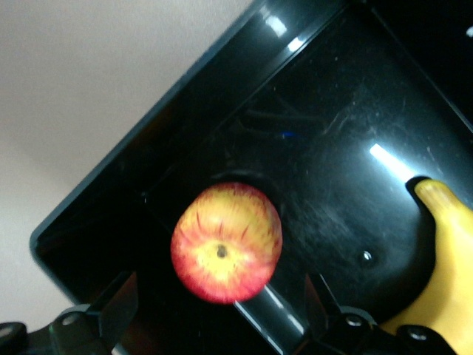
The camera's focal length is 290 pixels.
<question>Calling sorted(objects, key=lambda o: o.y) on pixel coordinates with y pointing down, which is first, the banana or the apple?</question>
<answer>the apple</answer>
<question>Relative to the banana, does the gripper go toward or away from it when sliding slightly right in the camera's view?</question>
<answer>toward</answer>
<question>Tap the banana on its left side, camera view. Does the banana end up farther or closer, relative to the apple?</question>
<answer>farther</answer>
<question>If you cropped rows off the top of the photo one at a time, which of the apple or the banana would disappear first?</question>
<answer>the apple</answer>
